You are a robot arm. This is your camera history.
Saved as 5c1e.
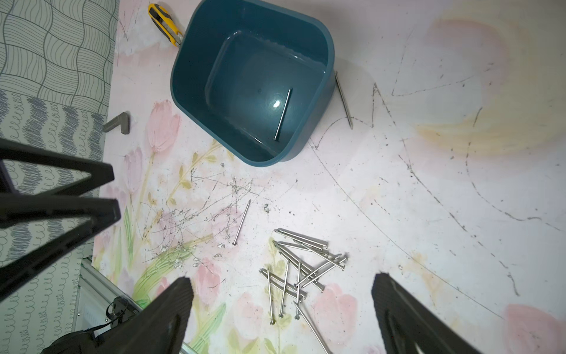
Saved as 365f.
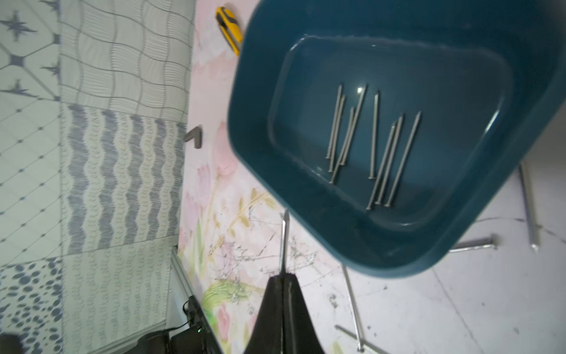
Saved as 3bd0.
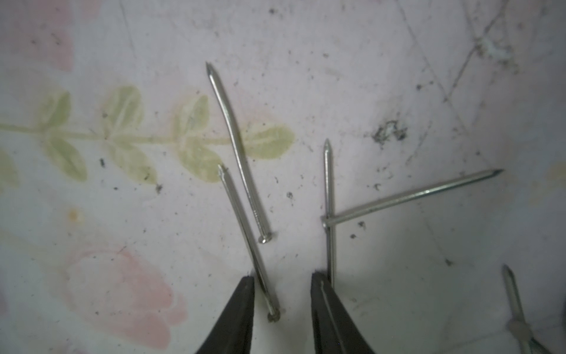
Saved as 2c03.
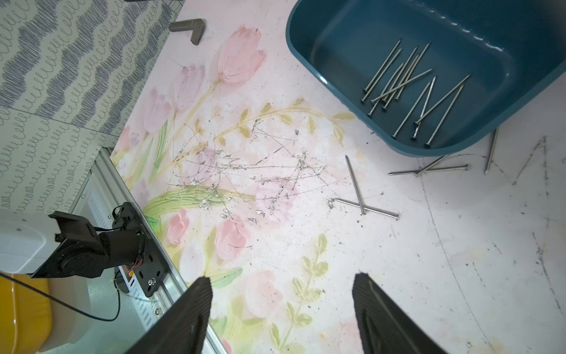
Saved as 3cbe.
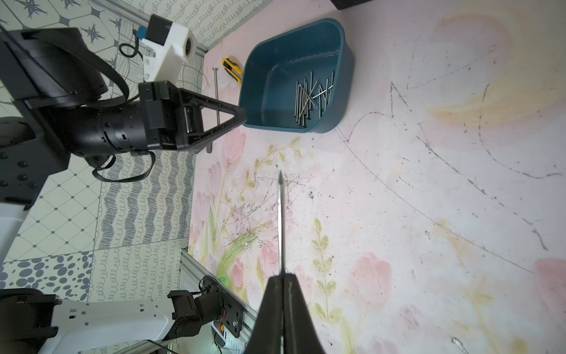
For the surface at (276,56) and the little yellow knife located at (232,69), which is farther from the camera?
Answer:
From the camera's viewpoint, the farther of the surface at (276,56) and the little yellow knife located at (232,69) is the little yellow knife located at (232,69).
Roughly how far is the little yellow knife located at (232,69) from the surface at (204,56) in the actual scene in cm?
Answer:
The surface at (204,56) lies at a distance from the little yellow knife located at (232,69) of about 25.9 centimetres.
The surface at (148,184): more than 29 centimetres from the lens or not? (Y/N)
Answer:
Y
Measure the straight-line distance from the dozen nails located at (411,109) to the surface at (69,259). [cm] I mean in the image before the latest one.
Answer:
As the crow flies, the dozen nails located at (411,109) to the surface at (69,259) is 50.9 centimetres.
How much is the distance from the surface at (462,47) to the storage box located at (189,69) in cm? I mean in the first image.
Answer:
Between the surface at (462,47) and the storage box located at (189,69), the distance is 35.9 centimetres.
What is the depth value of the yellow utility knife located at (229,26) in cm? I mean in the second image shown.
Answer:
The estimated depth of the yellow utility knife located at (229,26) from the camera is 34.9 centimetres.
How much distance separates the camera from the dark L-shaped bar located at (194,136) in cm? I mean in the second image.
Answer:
The dark L-shaped bar located at (194,136) sits 48.9 centimetres from the camera.
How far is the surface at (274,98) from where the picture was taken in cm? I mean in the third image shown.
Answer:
The camera sees the surface at (274,98) at a depth of 8.2 centimetres.
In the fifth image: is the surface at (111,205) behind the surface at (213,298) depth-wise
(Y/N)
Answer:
Y
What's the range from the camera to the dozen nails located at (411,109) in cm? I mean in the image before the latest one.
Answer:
The photo places the dozen nails located at (411,109) at a depth of 23.3 centimetres.
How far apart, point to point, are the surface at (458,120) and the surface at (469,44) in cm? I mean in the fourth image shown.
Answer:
The Euclidean distance from the surface at (458,120) to the surface at (469,44) measures 8.2 centimetres.
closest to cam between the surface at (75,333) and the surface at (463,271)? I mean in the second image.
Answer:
From the camera's viewpoint, the closer of the surface at (75,333) and the surface at (463,271) is the surface at (463,271).
